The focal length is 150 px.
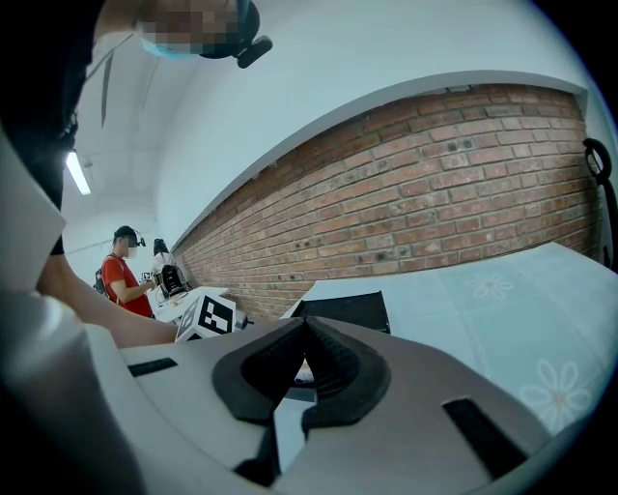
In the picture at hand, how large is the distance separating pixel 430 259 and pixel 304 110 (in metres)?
0.752

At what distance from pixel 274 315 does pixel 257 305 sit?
0.636 ft

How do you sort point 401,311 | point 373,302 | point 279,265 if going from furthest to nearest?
point 279,265 > point 401,311 > point 373,302

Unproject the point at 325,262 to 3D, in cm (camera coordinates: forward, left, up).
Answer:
(71.4, -8.5, -8.6)

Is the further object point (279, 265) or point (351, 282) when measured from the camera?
point (279, 265)

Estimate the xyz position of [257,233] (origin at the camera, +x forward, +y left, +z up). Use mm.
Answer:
(915, 333, 76)

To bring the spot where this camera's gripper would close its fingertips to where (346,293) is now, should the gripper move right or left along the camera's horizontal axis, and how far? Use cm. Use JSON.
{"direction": "right", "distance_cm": 15.6}

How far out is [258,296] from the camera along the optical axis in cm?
108.7

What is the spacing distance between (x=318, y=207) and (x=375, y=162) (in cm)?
30.9

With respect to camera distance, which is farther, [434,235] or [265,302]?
[265,302]

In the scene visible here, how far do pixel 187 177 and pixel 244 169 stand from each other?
36.38 inches

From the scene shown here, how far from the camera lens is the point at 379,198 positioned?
526 mm

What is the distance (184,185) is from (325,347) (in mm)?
1743

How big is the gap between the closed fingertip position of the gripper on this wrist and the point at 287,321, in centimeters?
1.3

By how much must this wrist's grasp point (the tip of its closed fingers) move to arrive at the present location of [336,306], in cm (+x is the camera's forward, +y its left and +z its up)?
(26.0, -8.1, -11.1)

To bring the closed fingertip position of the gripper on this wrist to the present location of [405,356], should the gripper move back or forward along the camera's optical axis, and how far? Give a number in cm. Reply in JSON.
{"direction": "back", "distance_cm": 5.7}

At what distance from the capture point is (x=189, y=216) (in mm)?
1179

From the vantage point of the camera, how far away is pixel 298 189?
0.692m

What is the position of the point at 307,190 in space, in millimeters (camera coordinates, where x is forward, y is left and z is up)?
(670, 6, 258)

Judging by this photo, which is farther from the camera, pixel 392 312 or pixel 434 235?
pixel 434 235

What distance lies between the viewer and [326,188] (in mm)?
620

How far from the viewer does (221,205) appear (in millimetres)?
1060

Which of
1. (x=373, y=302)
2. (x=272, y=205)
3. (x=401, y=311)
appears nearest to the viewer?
(x=373, y=302)

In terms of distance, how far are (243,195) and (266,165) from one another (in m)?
0.307

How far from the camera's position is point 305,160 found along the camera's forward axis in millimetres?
633

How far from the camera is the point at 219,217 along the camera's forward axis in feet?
3.640

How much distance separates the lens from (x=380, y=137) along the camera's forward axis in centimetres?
45.6
